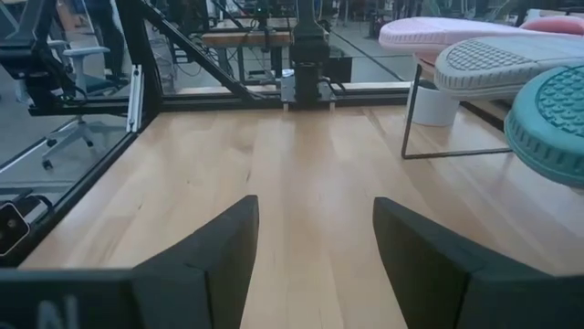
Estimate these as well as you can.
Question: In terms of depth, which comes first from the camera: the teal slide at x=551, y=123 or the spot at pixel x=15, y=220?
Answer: the teal slide at x=551, y=123

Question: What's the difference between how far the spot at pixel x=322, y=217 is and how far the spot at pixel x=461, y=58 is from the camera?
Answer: ~16.2 cm

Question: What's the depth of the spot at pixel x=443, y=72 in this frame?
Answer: ~21.0 cm

